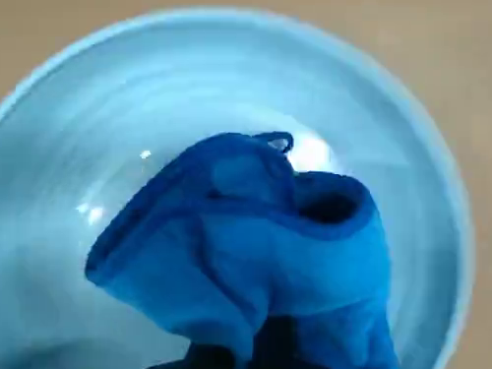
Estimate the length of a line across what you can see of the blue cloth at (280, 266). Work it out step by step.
True span ≈ 10.9 cm
Edges: (150, 182), (390, 337)
Span in the image = sqrt((390 - 150)^2 + (337 - 182)^2) = 286 px
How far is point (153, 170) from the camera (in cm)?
15.5
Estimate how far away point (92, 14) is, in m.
0.149
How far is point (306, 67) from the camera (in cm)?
14.1
